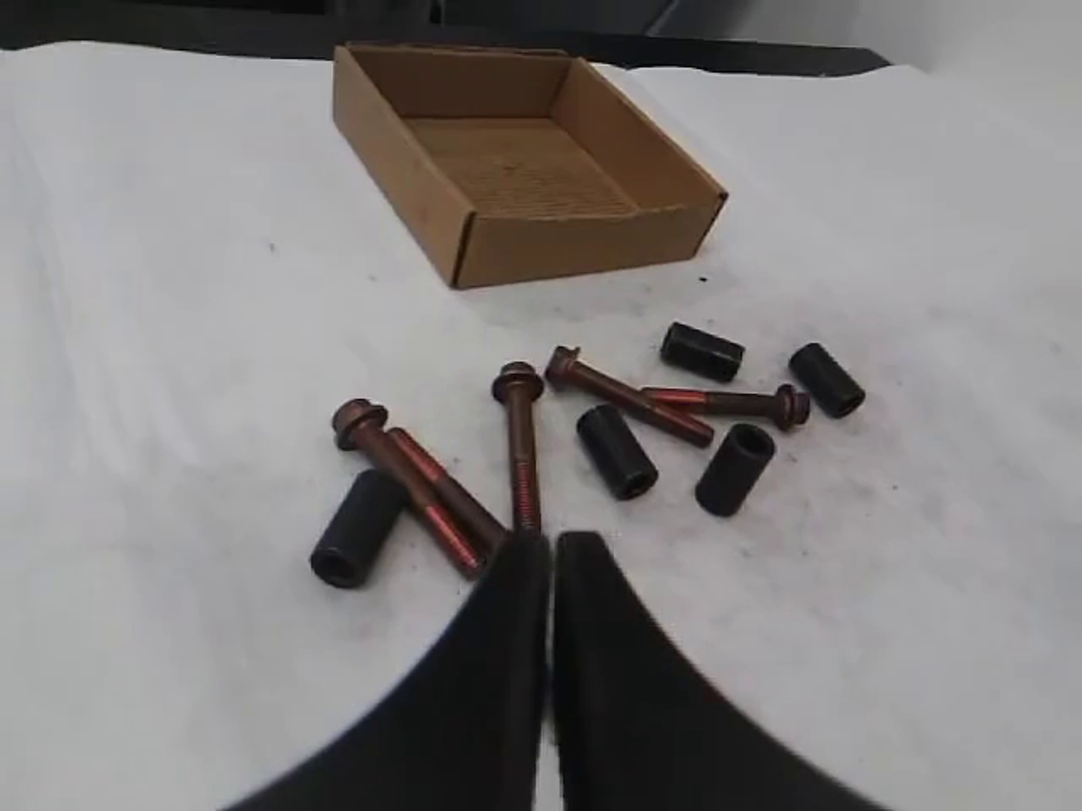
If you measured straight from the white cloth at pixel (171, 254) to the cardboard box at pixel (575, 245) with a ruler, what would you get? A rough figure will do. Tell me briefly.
Roughly 17 cm.
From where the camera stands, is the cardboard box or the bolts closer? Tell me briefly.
The bolts, it seems.
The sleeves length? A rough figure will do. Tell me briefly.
4 cm end to end.
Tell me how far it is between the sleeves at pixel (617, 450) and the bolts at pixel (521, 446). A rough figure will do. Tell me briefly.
roughly 3 cm
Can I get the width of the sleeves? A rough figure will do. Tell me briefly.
Looks like 2 cm.
